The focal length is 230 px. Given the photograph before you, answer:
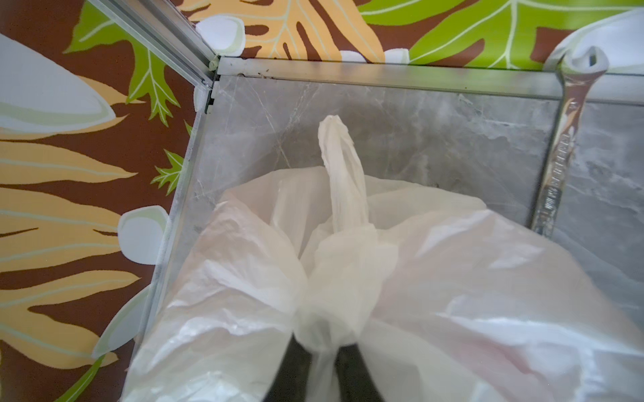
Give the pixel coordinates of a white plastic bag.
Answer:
[215,285]

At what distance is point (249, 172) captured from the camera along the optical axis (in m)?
0.235

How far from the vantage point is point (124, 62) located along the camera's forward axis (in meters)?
0.227

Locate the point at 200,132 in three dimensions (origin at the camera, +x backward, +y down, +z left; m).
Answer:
(-0.312, -0.087, 0.166)

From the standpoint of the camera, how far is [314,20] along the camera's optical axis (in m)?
0.208

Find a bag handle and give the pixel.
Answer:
[343, 173]

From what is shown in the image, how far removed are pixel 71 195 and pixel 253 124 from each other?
17.5cm

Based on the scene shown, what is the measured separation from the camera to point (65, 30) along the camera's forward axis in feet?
0.605

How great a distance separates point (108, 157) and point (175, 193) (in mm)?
86

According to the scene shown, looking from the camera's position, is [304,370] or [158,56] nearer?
[304,370]

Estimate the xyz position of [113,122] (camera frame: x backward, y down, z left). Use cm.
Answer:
(-22.7, -7.2, 20.8)

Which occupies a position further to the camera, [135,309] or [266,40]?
[135,309]

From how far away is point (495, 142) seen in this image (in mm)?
182

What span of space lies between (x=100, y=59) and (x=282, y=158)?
0.611 ft

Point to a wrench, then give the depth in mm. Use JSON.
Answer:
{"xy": [558, 156], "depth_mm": 169}

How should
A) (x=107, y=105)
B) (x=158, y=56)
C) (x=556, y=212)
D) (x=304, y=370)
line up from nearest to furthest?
1. (x=304, y=370)
2. (x=556, y=212)
3. (x=107, y=105)
4. (x=158, y=56)

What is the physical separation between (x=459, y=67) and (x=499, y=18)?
4.7cm

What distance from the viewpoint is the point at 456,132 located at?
7.49 inches

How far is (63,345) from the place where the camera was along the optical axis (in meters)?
0.219

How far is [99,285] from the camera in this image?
0.240 meters
